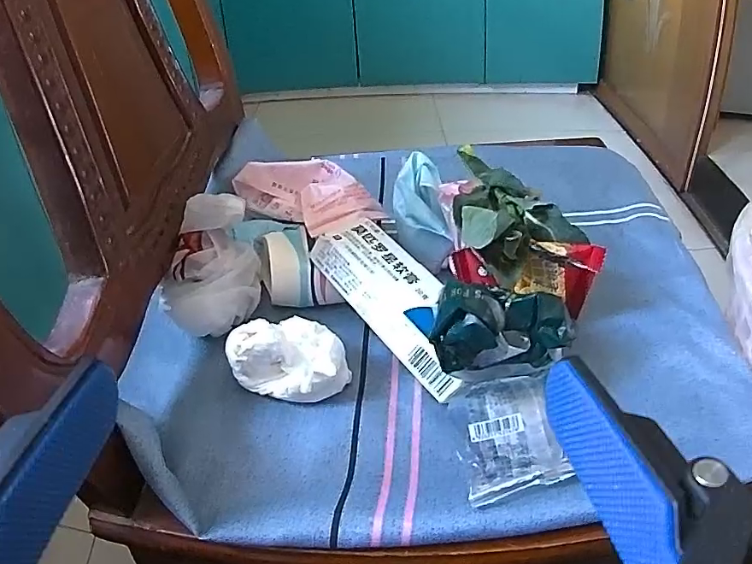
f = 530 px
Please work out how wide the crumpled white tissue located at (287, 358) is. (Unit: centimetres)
6.9 cm

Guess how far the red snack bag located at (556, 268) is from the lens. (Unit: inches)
11.8 in

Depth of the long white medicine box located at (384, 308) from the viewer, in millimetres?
319 mm

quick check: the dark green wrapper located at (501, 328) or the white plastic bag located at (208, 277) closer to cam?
the dark green wrapper

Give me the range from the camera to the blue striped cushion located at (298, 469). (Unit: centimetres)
26.8 cm

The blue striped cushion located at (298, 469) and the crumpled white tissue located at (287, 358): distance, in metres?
0.065 m

